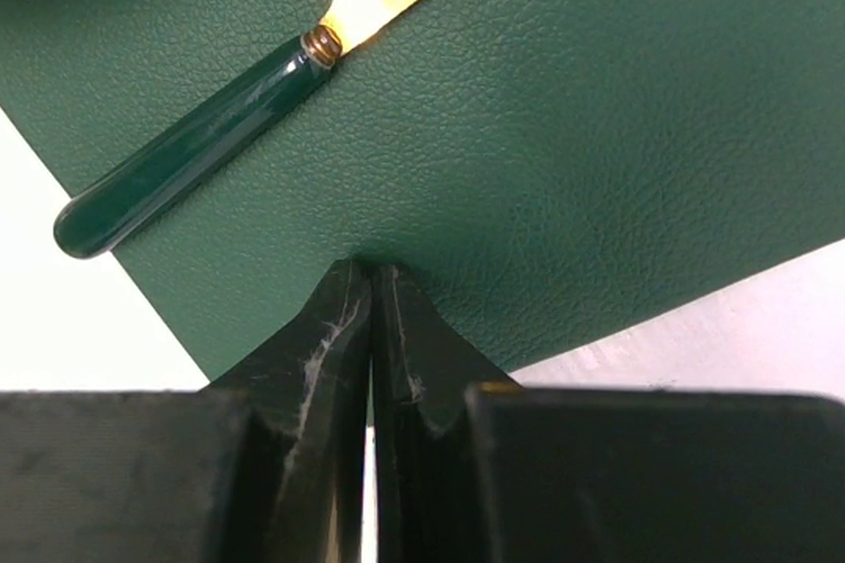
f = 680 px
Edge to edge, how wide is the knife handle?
0.5 in
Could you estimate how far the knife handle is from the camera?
5.8 in
